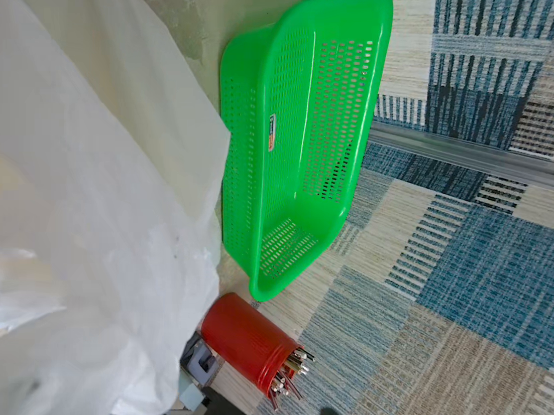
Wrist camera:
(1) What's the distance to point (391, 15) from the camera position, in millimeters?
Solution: 497 millimeters
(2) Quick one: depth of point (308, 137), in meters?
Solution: 0.626 meters
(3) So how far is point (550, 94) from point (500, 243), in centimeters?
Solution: 23.6 centimeters
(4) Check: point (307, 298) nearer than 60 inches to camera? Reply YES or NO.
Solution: YES
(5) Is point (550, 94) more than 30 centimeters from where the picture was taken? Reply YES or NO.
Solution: YES
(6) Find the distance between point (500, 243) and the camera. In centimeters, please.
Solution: 72.1 centimeters
